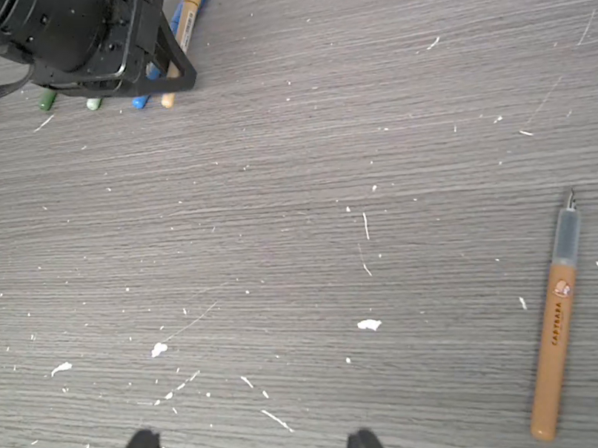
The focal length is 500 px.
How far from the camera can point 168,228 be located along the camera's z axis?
0.359 meters

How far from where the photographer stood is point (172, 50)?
344 millimetres

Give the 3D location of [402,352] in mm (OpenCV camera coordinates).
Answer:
(55, 65, 291)

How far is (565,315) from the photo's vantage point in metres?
0.268

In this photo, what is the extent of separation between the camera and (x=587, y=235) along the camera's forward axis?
287 mm

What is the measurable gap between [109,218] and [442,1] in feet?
0.969

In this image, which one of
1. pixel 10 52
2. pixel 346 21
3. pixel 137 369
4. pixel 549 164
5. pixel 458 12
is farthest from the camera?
pixel 346 21

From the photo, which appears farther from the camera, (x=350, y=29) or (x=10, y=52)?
(x=350, y=29)

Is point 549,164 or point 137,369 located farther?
point 137,369

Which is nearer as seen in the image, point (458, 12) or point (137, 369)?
point (137, 369)

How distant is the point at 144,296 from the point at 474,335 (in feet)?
0.692

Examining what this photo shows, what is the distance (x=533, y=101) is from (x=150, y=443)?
1.005 ft

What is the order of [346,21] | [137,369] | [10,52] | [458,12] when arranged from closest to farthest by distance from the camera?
[10,52] → [137,369] → [458,12] → [346,21]

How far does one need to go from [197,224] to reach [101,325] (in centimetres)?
9.3

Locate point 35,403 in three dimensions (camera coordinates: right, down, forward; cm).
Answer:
(-18.2, 11.4, 33.9)

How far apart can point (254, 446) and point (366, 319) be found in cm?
9.2

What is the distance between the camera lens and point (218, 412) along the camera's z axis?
0.305 metres

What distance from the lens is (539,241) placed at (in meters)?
0.292

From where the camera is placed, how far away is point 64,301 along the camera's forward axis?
362mm

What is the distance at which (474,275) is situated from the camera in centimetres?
29.5

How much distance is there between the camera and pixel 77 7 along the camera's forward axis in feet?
0.880

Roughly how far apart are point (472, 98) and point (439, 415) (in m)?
0.183

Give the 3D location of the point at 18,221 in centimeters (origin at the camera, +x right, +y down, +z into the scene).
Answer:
(-23.8, -0.3, 40.2)
